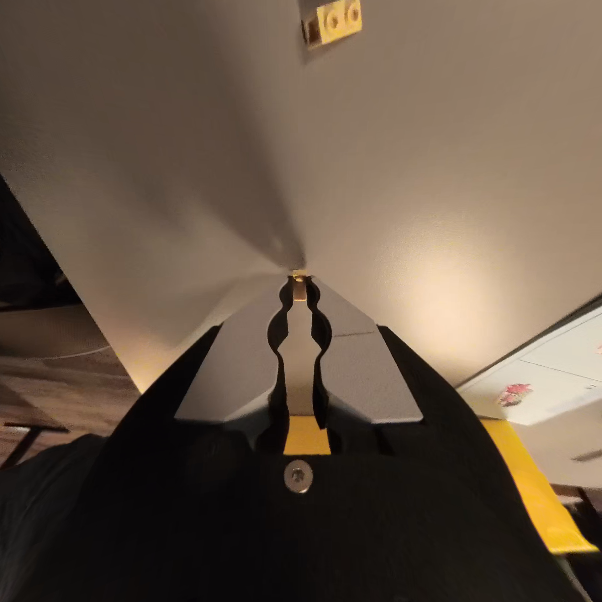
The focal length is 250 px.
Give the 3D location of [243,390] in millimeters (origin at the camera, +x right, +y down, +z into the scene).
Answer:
(-16, 25, 72)

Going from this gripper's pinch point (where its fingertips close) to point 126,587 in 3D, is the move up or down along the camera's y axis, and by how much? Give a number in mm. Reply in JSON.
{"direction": "down", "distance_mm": 56}

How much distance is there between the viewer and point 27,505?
0.245m

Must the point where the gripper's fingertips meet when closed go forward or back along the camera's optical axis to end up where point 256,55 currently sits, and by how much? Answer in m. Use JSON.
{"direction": "back", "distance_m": 0.061}

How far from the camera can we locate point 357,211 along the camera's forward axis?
12.9 cm

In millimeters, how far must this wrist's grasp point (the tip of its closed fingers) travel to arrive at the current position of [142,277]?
107

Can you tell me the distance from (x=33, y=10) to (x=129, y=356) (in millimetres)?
225

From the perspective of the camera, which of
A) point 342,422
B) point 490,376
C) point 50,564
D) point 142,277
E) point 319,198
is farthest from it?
point 490,376

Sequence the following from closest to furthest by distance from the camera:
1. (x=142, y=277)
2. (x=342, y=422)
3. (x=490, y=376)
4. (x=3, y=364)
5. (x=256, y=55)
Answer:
(x=342, y=422) < (x=256, y=55) < (x=142, y=277) < (x=490, y=376) < (x=3, y=364)

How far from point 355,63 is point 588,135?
0.323 ft

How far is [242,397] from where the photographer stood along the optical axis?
7.0 cm

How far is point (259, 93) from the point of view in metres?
0.099

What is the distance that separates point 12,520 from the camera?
0.243 metres

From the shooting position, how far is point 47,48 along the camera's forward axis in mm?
94

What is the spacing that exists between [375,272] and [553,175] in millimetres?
87

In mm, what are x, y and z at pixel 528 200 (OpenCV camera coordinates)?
(108, -48, 120)

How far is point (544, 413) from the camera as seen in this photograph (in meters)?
0.263

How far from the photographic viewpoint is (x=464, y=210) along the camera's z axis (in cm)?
12.5

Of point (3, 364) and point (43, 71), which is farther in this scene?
point (3, 364)

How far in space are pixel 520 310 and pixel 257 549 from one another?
0.202 meters

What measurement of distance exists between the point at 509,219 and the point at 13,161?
24.5 cm

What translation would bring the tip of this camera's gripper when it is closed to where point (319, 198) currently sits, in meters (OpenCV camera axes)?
(0.010, -0.038, -0.028)

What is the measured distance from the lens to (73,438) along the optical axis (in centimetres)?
223.3

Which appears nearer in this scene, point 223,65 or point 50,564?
point 50,564

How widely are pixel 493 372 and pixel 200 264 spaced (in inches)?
9.88

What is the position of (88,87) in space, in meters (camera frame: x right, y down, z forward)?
(-0.085, -0.085, 0.101)

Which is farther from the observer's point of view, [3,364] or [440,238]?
[3,364]
